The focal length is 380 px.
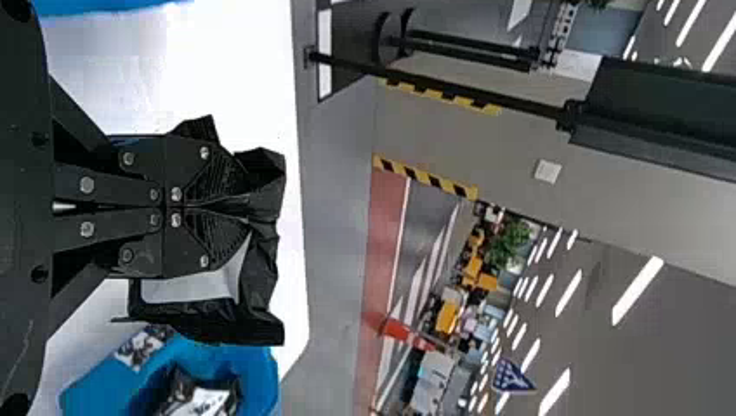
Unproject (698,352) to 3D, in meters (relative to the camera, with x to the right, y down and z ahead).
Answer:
(2.992, 1.330, 3.377)

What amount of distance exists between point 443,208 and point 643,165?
13.122ft

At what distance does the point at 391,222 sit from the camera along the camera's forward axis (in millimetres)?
3858

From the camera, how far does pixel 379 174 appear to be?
307.7cm

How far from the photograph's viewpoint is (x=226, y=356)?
56.2 cm

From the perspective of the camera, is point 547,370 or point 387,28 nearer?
point 387,28

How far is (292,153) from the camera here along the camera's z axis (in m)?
0.56

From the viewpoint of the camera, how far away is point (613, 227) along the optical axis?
87.10 inches

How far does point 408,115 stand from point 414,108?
62 millimetres

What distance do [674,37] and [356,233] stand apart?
715.7 cm

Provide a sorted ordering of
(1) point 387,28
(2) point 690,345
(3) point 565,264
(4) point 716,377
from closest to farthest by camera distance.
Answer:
(1) point 387,28 → (4) point 716,377 → (2) point 690,345 → (3) point 565,264

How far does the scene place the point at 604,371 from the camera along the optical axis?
15.207 ft

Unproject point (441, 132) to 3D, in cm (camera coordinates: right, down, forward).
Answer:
(47.6, -48.1, 243.9)

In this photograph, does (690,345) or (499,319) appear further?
(499,319)

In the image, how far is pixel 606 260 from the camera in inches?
225.86

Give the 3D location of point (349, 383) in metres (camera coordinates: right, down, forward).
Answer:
(-0.227, 2.164, 4.551)

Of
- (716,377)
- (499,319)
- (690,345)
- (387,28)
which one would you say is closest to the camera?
(387,28)

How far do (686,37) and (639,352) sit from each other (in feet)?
17.17

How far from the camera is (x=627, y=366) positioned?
425.1cm

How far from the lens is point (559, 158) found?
2.16 meters

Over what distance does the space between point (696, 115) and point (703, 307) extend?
3308 millimetres

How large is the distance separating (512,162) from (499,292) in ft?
29.43

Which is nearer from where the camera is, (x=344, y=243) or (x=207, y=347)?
(x=207, y=347)
